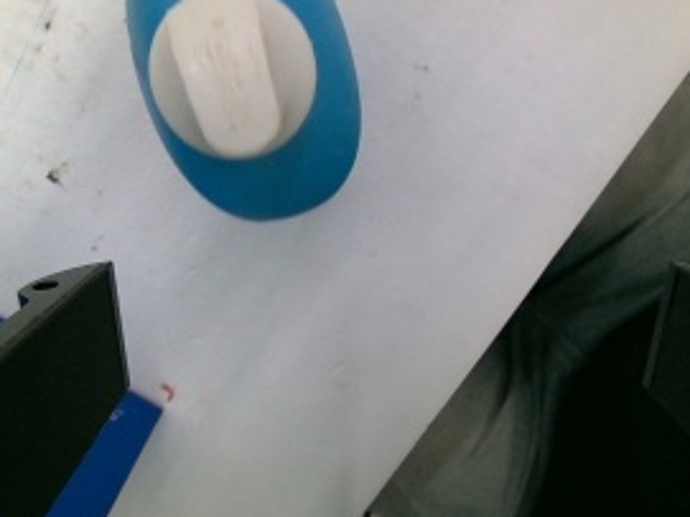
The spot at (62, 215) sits 30 cm from the camera.
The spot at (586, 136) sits 30 cm from the camera.
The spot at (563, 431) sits 43 cm from the camera.
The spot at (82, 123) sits 29 cm from the camera.
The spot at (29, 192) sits 29 cm from the camera.
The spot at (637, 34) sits 29 cm from the camera.
